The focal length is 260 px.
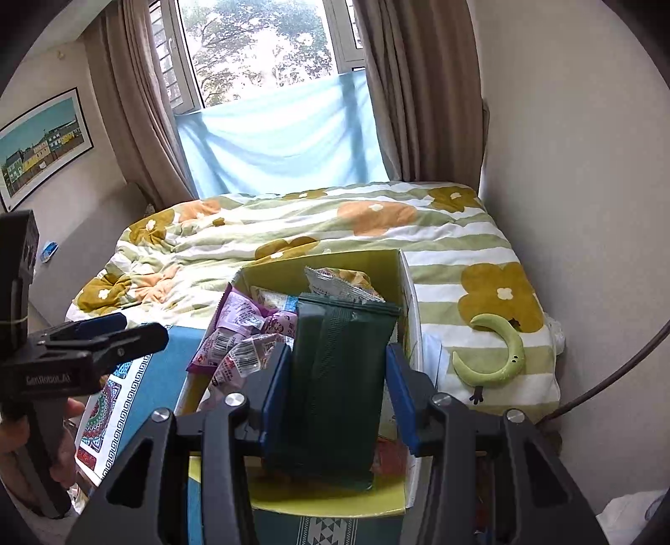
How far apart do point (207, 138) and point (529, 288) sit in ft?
5.961

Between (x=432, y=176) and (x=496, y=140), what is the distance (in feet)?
1.466

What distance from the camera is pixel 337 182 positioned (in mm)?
1482

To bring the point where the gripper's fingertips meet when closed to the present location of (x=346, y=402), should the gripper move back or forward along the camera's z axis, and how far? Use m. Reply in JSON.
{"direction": "back", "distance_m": 0.022}

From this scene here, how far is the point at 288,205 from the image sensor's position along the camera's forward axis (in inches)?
44.51

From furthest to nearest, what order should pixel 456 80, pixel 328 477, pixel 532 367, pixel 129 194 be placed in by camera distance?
pixel 129 194
pixel 456 80
pixel 532 367
pixel 328 477

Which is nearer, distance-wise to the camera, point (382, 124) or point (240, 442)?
point (240, 442)

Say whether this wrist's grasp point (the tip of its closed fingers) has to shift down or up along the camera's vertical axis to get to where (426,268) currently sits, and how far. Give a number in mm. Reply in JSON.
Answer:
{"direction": "up", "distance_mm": 83}

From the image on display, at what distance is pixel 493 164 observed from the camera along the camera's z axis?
3.249 ft

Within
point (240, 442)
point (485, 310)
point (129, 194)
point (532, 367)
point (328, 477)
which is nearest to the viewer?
point (240, 442)

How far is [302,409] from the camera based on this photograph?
107mm

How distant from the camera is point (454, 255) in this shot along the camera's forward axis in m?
0.746

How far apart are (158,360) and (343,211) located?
808mm

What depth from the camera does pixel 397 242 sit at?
84.5 centimetres

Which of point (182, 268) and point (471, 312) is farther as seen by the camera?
point (182, 268)

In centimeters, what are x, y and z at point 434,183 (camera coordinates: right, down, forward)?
(48.3, -50.1, 113.5)

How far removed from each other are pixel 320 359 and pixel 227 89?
1677mm

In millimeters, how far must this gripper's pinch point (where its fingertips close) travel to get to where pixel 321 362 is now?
16

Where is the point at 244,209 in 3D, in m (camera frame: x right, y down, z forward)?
(-0.453, -0.367, 1.164)

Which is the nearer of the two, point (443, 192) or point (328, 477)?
point (328, 477)

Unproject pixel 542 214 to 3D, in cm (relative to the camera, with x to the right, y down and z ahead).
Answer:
(72.1, -24.6, 65.7)

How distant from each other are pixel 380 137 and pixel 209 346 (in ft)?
4.159

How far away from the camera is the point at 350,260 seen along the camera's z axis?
36.1 centimetres

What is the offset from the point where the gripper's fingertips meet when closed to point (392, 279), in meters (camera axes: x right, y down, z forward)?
(0.079, -0.044, 0.235)

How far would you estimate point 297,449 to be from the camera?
99 mm

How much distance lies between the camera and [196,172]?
145.4 cm

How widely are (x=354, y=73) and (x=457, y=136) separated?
0.646 metres
